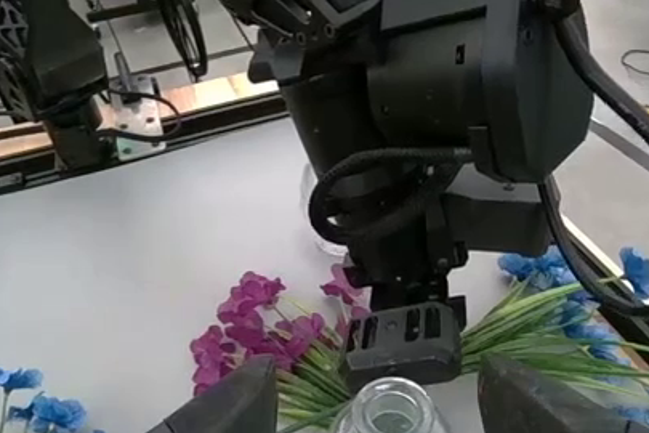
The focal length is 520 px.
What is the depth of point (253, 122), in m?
0.60
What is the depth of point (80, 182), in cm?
54.7
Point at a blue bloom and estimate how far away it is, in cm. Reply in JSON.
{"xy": [58, 412], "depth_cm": 32.9}
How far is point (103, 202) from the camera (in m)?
0.52
